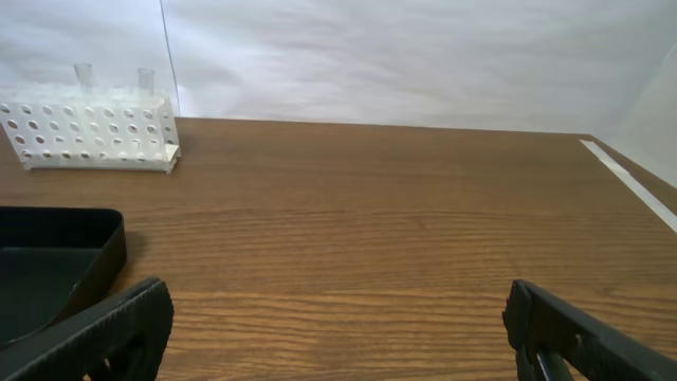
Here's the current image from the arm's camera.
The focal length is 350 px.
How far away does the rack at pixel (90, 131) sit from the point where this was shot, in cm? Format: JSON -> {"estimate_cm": 40.9}
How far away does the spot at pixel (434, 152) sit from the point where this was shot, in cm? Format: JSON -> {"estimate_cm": 55.4}
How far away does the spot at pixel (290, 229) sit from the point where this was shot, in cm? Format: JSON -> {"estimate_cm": 37.4}
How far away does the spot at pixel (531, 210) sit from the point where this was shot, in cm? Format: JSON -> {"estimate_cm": 44.2}
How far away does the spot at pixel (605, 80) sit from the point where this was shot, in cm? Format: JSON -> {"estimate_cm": 61.5}
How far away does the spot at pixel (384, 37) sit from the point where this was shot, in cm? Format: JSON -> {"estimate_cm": 54.9}
